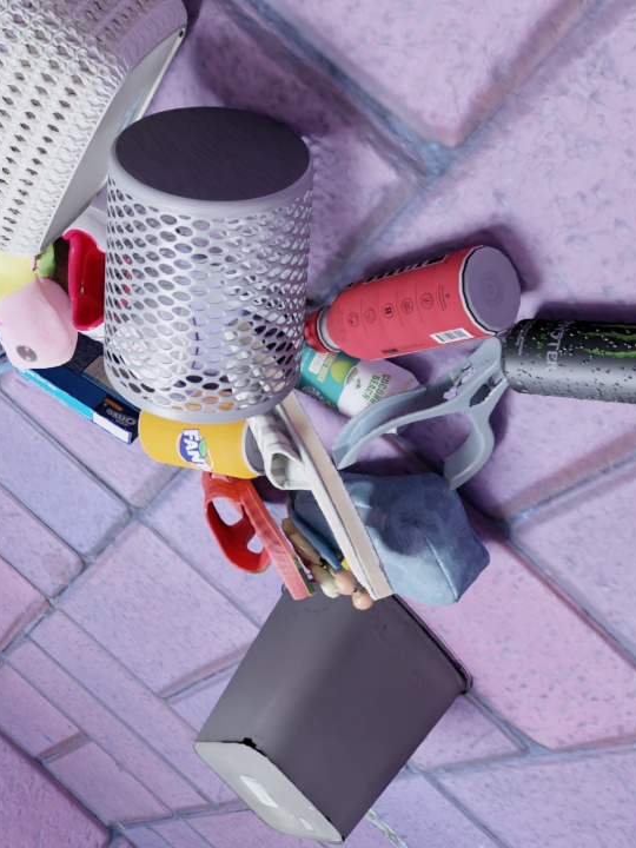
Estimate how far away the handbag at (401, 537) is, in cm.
97.2
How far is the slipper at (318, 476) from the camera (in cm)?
90.3
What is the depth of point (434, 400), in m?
0.807
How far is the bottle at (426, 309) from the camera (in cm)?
79.1
